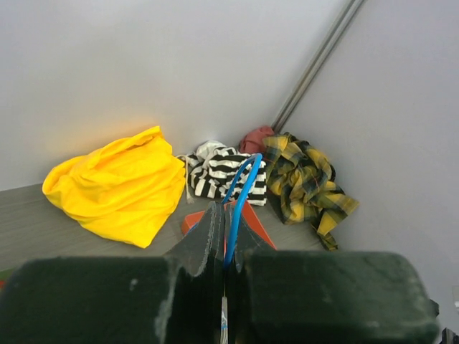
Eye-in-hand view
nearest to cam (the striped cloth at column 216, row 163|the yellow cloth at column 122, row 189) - the yellow cloth
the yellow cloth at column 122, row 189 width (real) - 23.2 cm
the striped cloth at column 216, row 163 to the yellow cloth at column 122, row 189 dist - 26.2 cm
